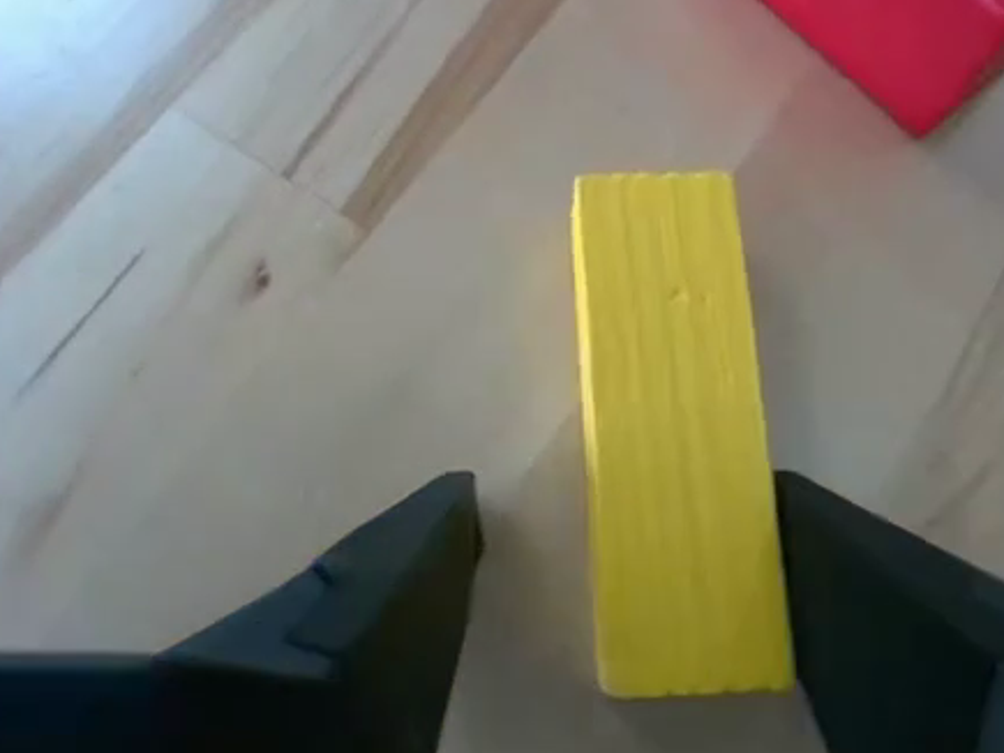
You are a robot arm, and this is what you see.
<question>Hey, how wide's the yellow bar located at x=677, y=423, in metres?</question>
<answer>0.022</answer>
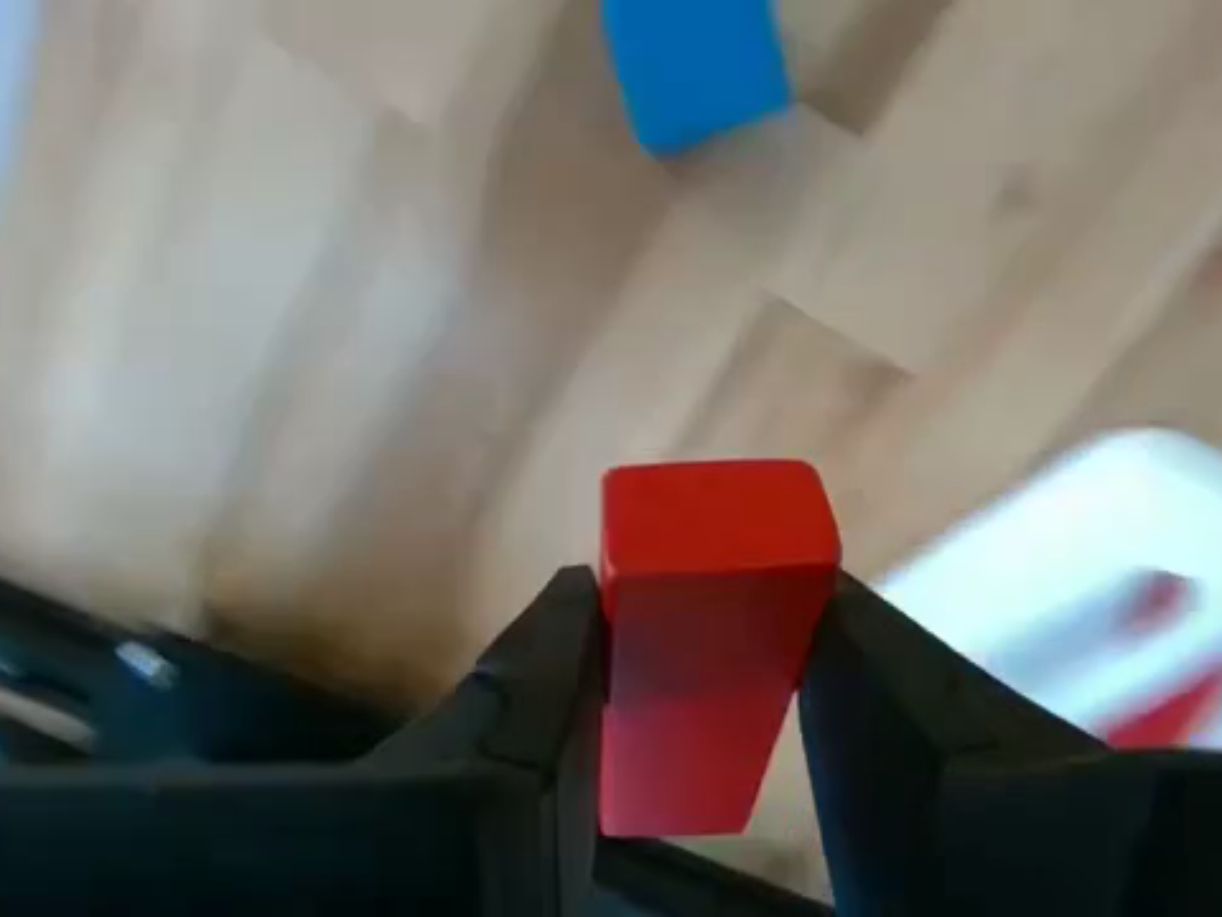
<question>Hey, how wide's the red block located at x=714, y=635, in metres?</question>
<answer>0.023</answer>
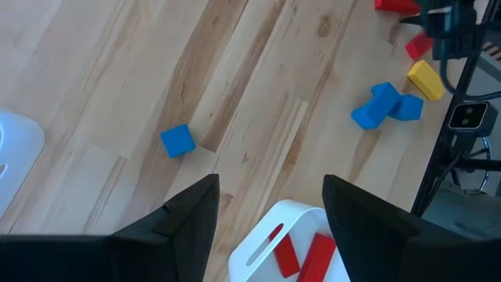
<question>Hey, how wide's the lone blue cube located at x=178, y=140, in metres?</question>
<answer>0.034</answer>
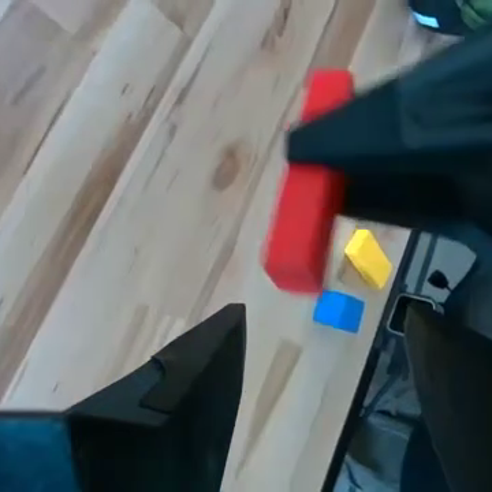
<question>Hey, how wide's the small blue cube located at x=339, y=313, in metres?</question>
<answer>0.043</answer>
